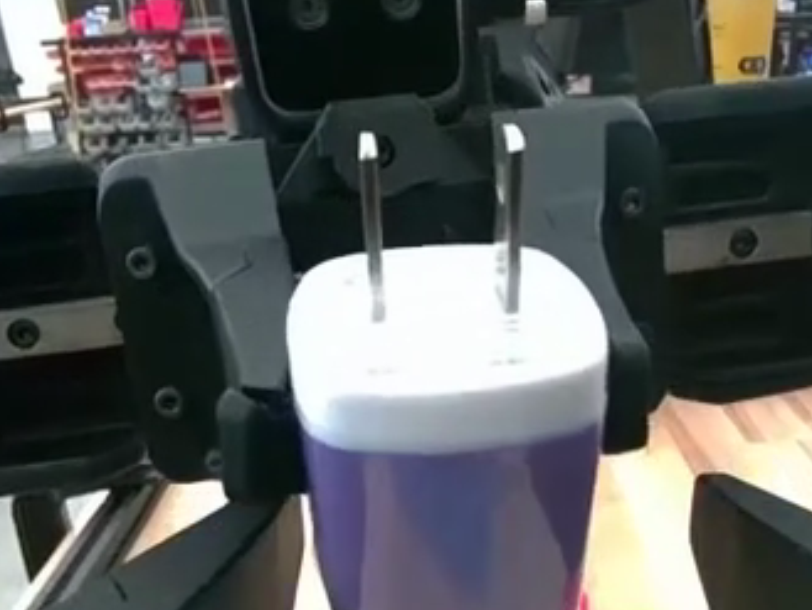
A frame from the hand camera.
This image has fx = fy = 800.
Question: The adapter at column 447, row 455 is the target. How far do I shift sideways and vertically to align?
Answer: Left: 0.8 cm / up: 2.0 cm

